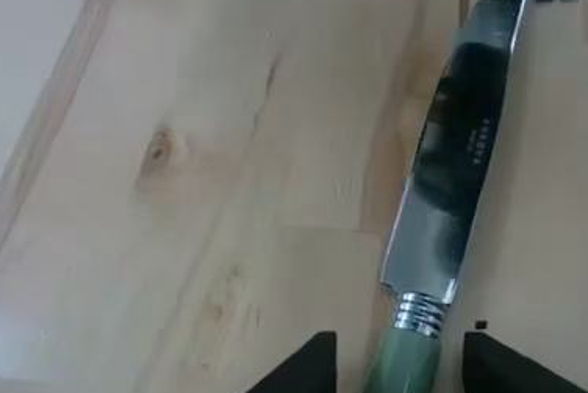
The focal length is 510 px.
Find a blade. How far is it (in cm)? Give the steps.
Pixel: (430, 235)
Edge pixels: (424, 125), (494, 143)
Apparent size = √((494 - 424)² + (143 - 125)²) = 72 px
Real size ≈ 1.8 cm
Depth = focal length × real size / apparent size = 510 × 1.8 / 72 = 12.8 cm
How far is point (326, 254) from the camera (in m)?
0.126
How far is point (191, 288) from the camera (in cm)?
12.7
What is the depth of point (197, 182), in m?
0.139
